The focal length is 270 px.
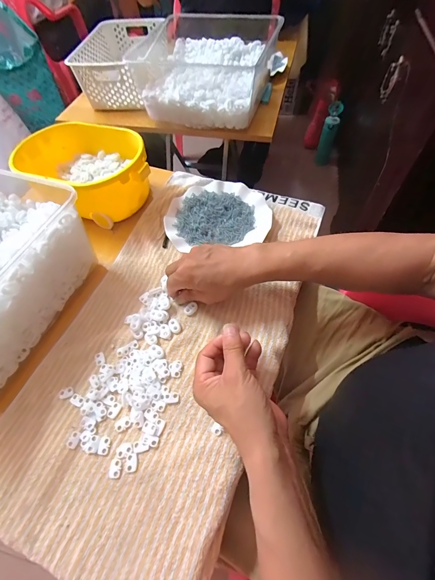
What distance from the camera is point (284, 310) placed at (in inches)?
15.93

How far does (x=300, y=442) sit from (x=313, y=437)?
2.4cm

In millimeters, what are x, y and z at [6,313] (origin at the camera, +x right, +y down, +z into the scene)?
(-250, 28, 324)

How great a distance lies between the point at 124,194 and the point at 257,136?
15.50 inches

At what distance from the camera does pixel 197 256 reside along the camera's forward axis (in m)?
0.36

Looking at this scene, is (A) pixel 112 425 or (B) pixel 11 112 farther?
(B) pixel 11 112

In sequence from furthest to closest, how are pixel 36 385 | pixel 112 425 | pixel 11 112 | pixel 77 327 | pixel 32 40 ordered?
pixel 11 112 > pixel 32 40 > pixel 77 327 > pixel 36 385 > pixel 112 425

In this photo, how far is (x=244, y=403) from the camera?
257 mm

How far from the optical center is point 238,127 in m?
0.64

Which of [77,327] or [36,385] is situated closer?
[36,385]

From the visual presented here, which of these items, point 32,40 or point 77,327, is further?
point 32,40

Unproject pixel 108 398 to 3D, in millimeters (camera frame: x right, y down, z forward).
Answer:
(-140, 139, 351)

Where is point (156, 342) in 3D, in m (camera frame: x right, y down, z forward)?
(-0.085, 0.073, 0.385)

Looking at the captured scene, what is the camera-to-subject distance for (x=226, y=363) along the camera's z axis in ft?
0.93

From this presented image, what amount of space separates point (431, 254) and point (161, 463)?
1.308 feet

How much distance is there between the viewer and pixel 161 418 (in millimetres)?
337

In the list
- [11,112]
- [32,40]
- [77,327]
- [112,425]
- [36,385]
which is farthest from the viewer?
[11,112]

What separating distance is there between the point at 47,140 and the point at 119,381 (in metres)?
0.49

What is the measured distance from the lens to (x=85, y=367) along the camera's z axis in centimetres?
37.6

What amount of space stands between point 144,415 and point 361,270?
13.00 inches

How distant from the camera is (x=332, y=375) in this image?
40.5 centimetres

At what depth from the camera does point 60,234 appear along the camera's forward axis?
36.1cm

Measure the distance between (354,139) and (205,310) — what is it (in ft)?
4.40
